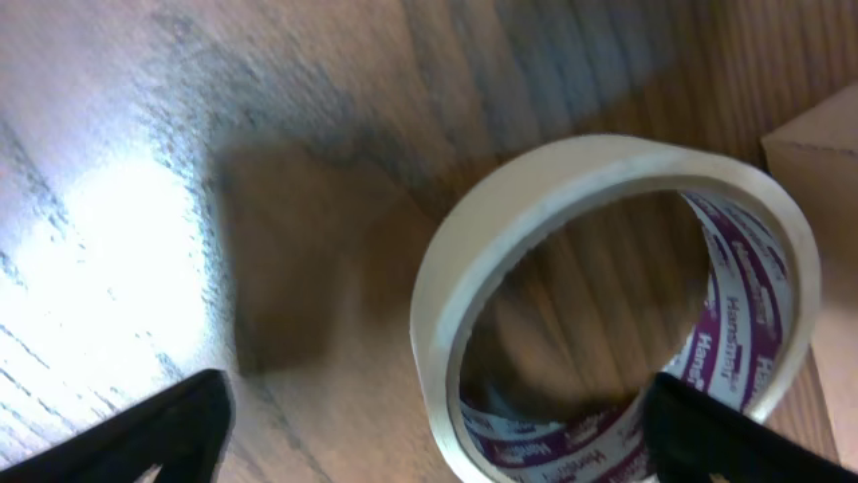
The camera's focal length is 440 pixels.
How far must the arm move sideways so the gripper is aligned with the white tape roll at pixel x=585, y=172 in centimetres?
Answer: right 2.7
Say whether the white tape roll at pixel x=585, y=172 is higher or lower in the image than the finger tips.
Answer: higher
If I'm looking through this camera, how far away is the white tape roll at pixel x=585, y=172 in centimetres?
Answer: 7.3
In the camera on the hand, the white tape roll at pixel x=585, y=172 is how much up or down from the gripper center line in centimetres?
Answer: up 5.0
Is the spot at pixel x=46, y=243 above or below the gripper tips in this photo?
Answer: above
